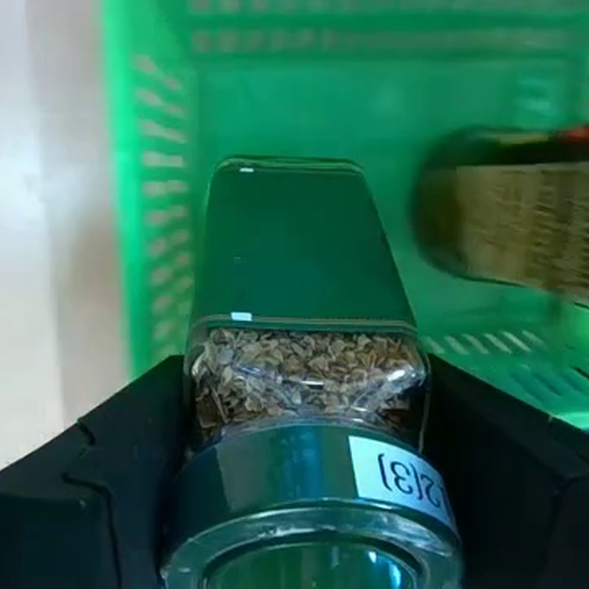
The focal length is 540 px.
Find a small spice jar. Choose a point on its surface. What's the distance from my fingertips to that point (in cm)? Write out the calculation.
Where the fingertips would meet: at (309, 383), depth ≈ 10.9 cm
Small spice jar: at (306, 431), depth ≈ 7.2 cm
Ahead = object depth - fingertip depth = 7.2 - 10.9 = -3.7 cm
Right of the fingertips ≈ -0.4 cm
Down from the fingertips ≈ 0.0 cm
Total distance = sqrt(ahead^2 + right^2 + down^2) = sqrt((-3.7)^2 + (-0.4)^2 + 0.0^2) = 3.7 cm
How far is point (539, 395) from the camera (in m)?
0.14
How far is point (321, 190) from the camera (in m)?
0.13
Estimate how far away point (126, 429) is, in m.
0.07
